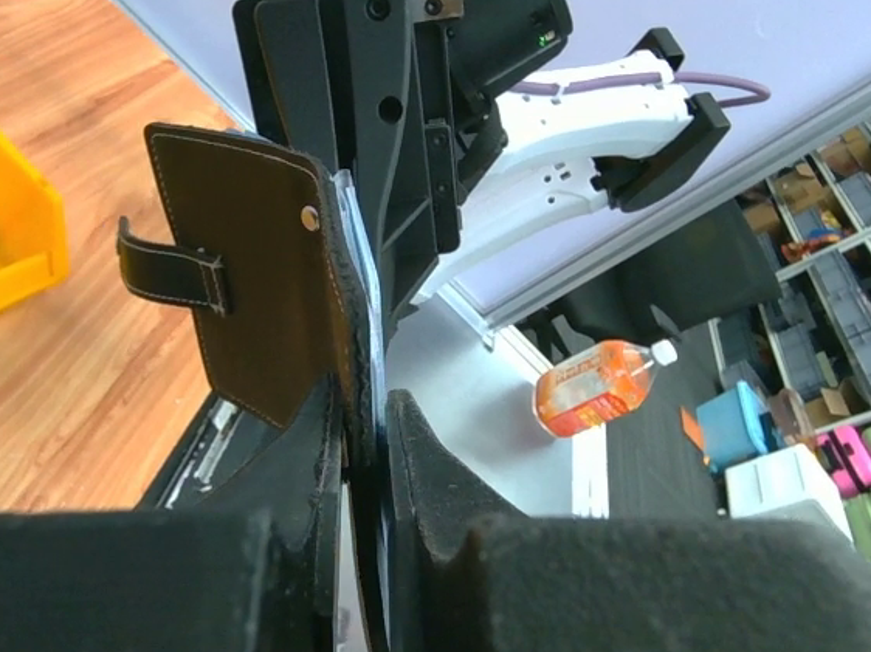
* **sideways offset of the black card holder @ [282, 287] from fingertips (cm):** 2.3 left
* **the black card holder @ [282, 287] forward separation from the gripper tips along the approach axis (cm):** 3.2
